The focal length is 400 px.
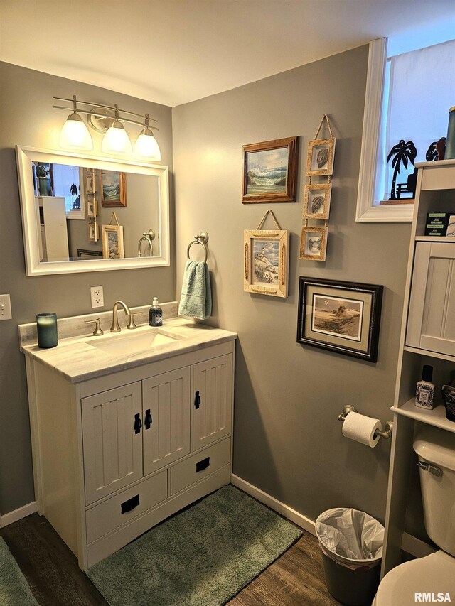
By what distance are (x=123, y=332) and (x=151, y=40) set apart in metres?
1.48

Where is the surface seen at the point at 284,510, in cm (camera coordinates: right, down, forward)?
(32, 116, 226)

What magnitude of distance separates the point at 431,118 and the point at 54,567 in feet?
8.41

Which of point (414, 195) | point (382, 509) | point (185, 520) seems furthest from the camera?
point (185, 520)

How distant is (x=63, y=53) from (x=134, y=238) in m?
0.99

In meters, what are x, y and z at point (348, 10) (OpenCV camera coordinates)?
(0.42, -1.02, 1.41)

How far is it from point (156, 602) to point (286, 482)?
87cm

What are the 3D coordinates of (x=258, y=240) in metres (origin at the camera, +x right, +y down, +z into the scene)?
(0.17, -0.34, 2.18)

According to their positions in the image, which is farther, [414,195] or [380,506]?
[380,506]

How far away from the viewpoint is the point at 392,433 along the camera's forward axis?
1696 millimetres

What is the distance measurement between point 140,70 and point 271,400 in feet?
6.03

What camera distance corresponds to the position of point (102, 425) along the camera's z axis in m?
1.83

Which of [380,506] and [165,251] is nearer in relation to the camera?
[380,506]

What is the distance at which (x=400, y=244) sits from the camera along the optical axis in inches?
65.7

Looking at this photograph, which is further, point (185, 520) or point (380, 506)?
point (185, 520)

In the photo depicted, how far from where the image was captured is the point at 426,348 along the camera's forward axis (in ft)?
4.76

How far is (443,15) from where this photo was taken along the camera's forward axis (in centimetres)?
142

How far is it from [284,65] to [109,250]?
1334 millimetres

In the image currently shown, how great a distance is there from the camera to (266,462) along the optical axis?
7.70 ft

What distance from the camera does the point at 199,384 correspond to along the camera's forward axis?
7.38 ft

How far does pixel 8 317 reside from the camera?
2.01 m

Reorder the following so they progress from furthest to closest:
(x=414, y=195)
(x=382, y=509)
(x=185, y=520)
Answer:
(x=185, y=520)
(x=382, y=509)
(x=414, y=195)

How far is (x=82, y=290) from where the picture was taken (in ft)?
7.47
